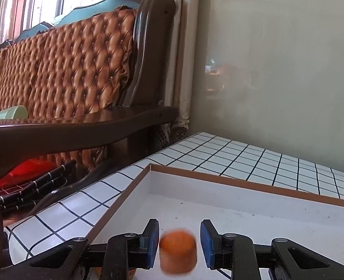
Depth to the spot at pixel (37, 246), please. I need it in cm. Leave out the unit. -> 19.5
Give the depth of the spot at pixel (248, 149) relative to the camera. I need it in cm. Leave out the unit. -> 55.9
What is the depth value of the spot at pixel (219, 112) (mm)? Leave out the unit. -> 665
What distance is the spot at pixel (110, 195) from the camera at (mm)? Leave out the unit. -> 309
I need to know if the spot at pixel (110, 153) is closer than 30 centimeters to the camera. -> nope
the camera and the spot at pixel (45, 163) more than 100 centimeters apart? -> nope
